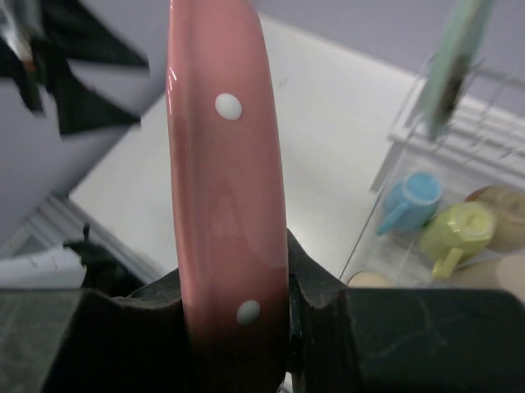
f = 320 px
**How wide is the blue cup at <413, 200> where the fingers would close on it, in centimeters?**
about 7.6 cm

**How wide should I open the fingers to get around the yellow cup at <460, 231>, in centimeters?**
about 7.2 cm

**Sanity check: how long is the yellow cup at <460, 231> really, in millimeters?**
about 118 mm

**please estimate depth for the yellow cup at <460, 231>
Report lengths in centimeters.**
about 44.4 cm

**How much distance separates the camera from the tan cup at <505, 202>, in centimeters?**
about 49.5 cm

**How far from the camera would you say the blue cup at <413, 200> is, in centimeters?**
about 47.8 cm

